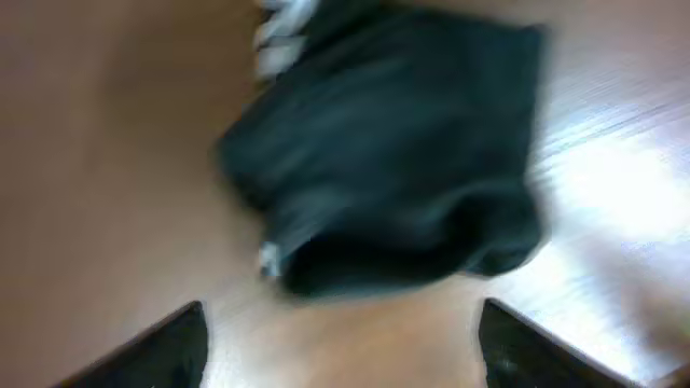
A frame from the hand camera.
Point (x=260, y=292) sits 0.28 meters from the camera.
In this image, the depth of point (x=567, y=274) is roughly 0.32 meters.
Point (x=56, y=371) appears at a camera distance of 0.28 meters.
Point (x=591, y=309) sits 0.34 meters from the camera.
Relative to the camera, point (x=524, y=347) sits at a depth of 0.07 meters.
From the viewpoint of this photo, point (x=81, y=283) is 0.26 meters away.
